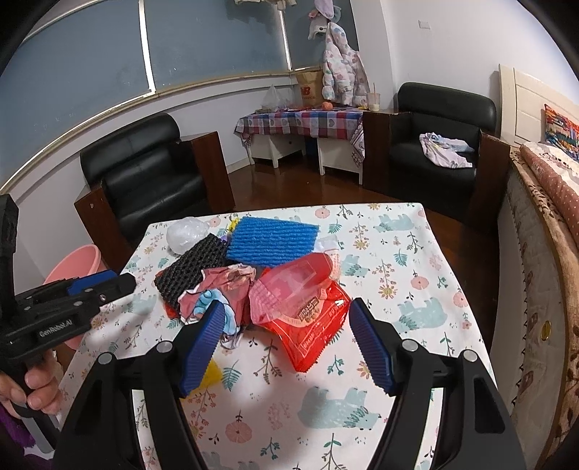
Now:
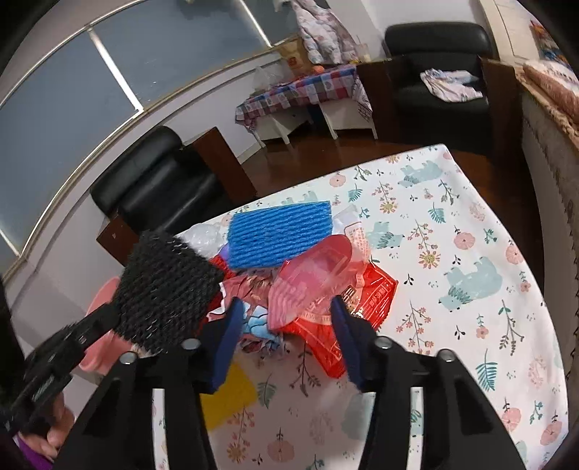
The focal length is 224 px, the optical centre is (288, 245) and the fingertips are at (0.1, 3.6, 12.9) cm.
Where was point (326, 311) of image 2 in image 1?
[294, 315]
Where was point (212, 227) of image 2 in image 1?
[203, 224]
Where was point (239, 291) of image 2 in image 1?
[216, 280]
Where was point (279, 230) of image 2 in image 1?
[272, 238]
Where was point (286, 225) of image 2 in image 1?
[278, 236]
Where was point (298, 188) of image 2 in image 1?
[286, 211]
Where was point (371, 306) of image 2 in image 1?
[329, 316]
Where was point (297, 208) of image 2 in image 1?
[290, 225]
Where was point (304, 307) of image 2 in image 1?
[278, 310]
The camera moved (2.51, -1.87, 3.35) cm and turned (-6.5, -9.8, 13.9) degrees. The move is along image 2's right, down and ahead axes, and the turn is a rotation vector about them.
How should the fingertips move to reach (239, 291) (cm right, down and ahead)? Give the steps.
Match in image 1: (216, 280)
Lens distortion: small
Without the rotation = (216, 280) rotated by (6.5, 9.8, -13.9) degrees = (264, 265)
Disparity in y = 265 - 291 = -26 px
Pixels from centre = 265 - 245 = 20 px
Depth = (focal length * move down - pixels from centre * move ahead) / disparity = (224 * (-1.87) - 20 * 3.35) / (-26) = (-418.88 - 67) / (-26) = -485.88 / (-26) = 18.7 cm
Right of the camera: about -4.2 cm
Down from the camera: about 4.0 cm
Offset = (right, down, depth) - fingertips = (-4.2, 4.0, 18.7) - (0.1, 3.6, 12.9) = (-4.3, 0.4, 5.8) cm
Between the fingers? no
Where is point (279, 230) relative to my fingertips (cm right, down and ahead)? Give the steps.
Match in image 1: (272, 238)
Lens distortion: small
Without the rotation = (272, 238) rotated by (6.5, 9.8, -13.9) degrees = (306, 212)
Disparity in x = 306 - 279 = 27 px
Pixels from centre = 306 - 288 = 18 px
Depth = (focal length * move right - pixels from centre * move ahead) / disparity = (224 * 2.51 - 18 * 3.35) / 27 = (562.24 - 60.3) / 27 = 501.94 / 27 = 18.6 cm
Right of the camera = (x - centre x) * depth / focal length = (279 - 288) * 18.6 / 224 = -0.7 cm
Down from the camera = (y - centre y) * depth / focal length = (230 - 245) * 18.6 / 224 = -1.2 cm
Offset = (right, down, depth) - fingertips = (-0.7, -1.2, 18.6) - (0.1, 3.6, 12.9) = (-0.8, -4.8, 5.7) cm
Between the fingers? no
